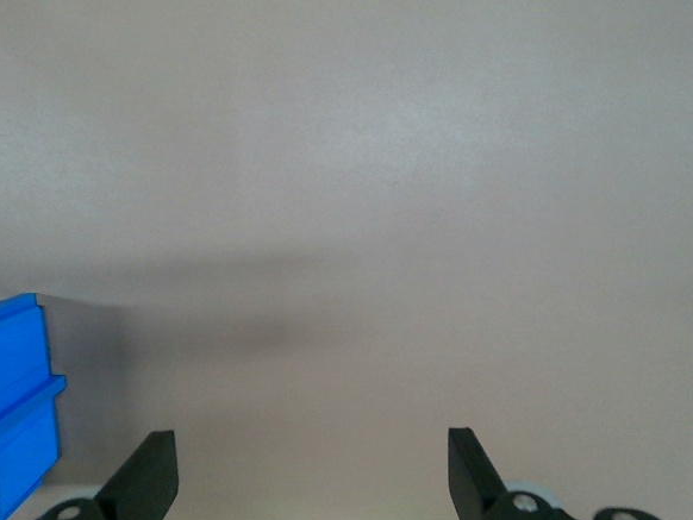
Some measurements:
distance camera the spot at pixel (251, 126)
Answer in a sentence.

The camera is 574 mm from the spot at pixel (251, 126).

distance camera the spot at pixel (487, 48)
Answer in a sentence.

The camera is 566 mm from the spot at pixel (487, 48).

distance camera the spot at pixel (308, 344)
Answer in a sentence.

The camera is 621 mm from the spot at pixel (308, 344).

distance camera the spot at pixel (599, 102)
Answer in a sentence.

The camera is 580 mm from the spot at pixel (599, 102).

distance camera the spot at pixel (276, 75)
Answer in a sentence.

The camera is 565 mm from the spot at pixel (276, 75).

distance camera the spot at pixel (473, 181)
Answer in a sentence.

The camera is 592 mm from the spot at pixel (473, 181).

So how far is the spot at pixel (308, 344) from the spot at pixel (599, 102)? Tell me briefly.

484 mm or so.

Please estimate how far the spot at pixel (487, 48) lies from the spot at pixel (251, 126). Tell me briefly.

~305 mm

